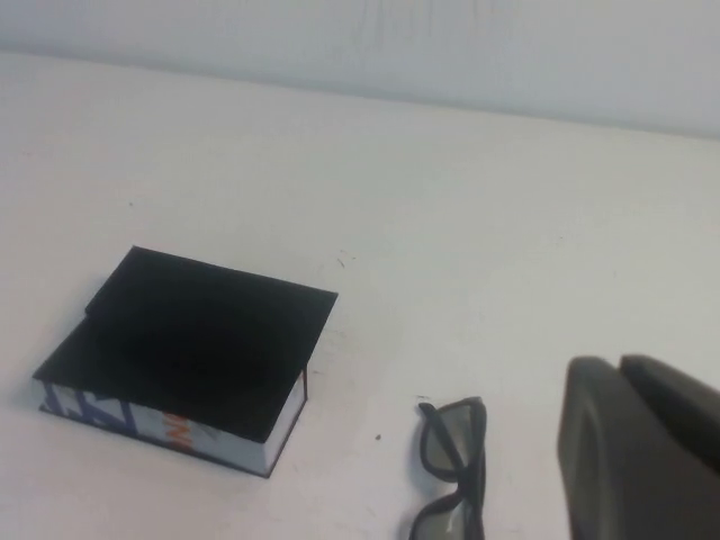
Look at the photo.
Out of the case at (169, 428) and the surface at (91, 209), which one is the farther away?
The surface at (91, 209)
Estimate the distance that separates the case at (169, 428) and the surface at (557, 165).
~473 millimeters
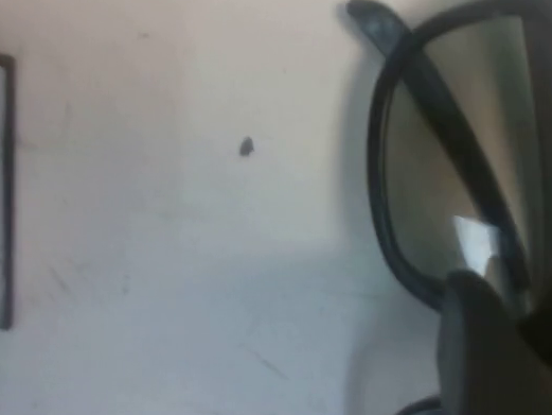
Estimate the distance that separates the surface at (28, 261) and the surface at (337, 161).
~78 millimeters
